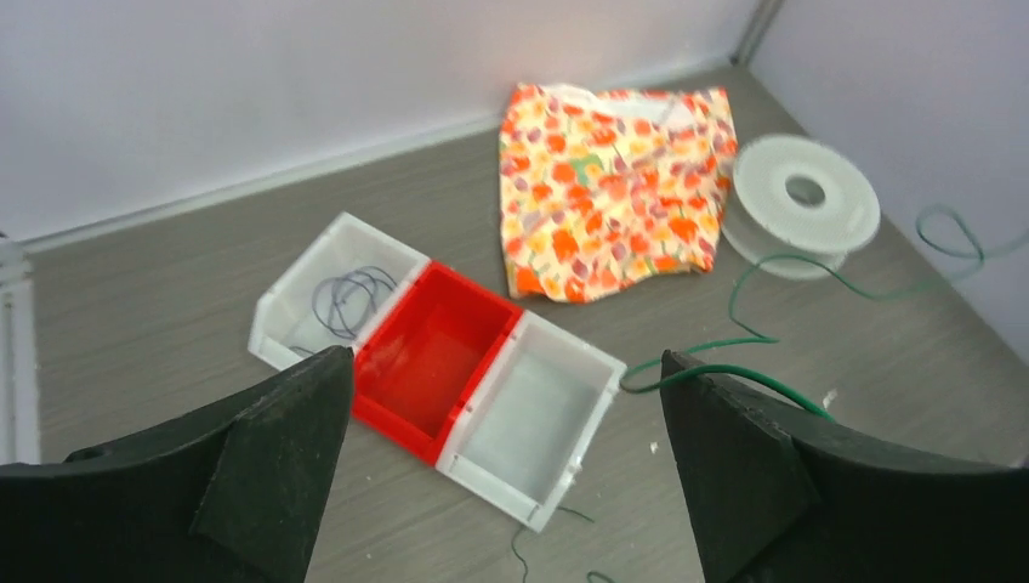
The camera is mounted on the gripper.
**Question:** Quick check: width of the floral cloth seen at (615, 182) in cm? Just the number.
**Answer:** 32.0

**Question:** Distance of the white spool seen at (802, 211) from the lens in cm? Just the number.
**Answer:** 68.2

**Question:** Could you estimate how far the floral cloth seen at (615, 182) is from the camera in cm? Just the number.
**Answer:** 72.4

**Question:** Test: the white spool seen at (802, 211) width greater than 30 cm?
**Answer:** No.

